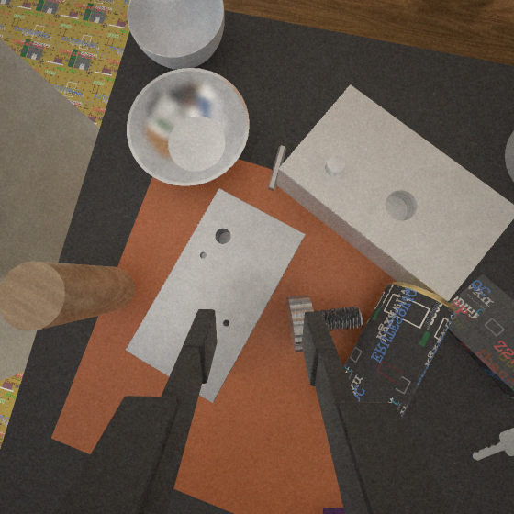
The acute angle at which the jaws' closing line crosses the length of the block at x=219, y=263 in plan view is 62 deg.
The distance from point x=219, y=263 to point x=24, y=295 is 5.1 in.
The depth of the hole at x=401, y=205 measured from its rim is 0.6 in.
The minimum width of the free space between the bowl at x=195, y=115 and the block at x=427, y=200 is 1.5 in.
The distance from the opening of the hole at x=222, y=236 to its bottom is 0.7 in.
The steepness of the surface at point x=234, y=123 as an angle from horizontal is 49 deg.
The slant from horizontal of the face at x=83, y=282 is 90 deg.
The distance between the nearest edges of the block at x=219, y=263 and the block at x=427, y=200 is 1.4 in.
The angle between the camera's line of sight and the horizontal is 85 deg.
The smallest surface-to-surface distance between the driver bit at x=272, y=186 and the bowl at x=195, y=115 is 1.5 in.
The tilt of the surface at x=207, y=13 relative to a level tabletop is 46 deg.
